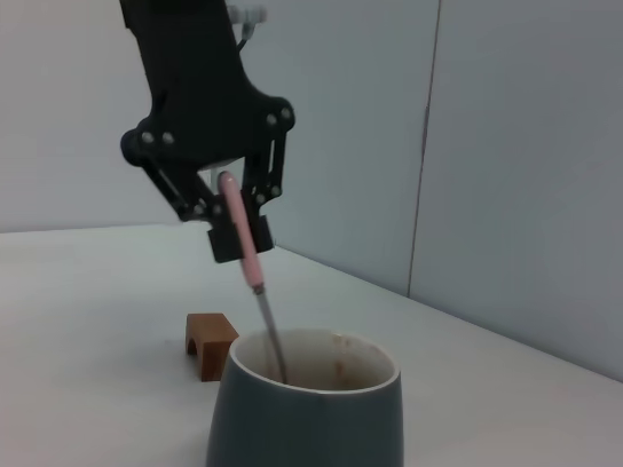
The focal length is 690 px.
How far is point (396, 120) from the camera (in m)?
0.736
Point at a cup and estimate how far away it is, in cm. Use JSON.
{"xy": [331, 421], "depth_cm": 28.0}
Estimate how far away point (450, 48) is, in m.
0.676
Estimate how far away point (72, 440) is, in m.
0.396
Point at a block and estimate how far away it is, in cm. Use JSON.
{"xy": [212, 333], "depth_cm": 49.3}
